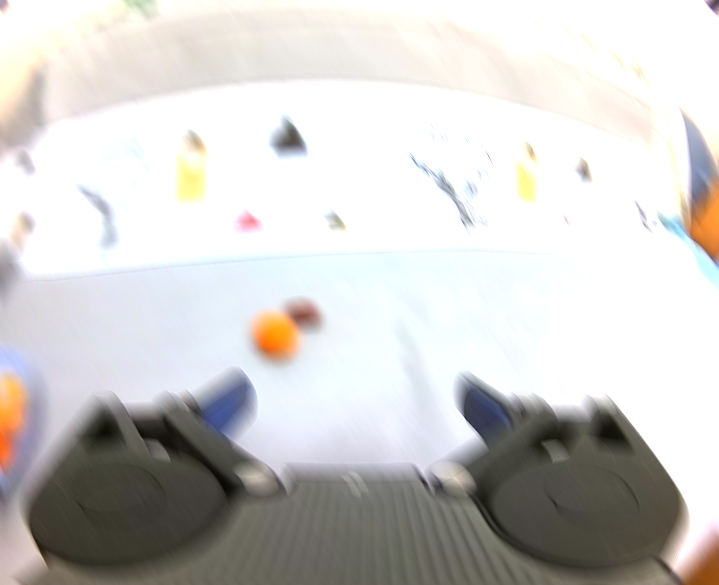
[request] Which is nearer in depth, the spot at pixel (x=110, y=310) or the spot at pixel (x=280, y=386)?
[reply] the spot at pixel (x=280, y=386)
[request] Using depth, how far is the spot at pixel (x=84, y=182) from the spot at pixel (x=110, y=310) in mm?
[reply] 328 millimeters
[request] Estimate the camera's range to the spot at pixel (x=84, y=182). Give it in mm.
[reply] 436 millimeters
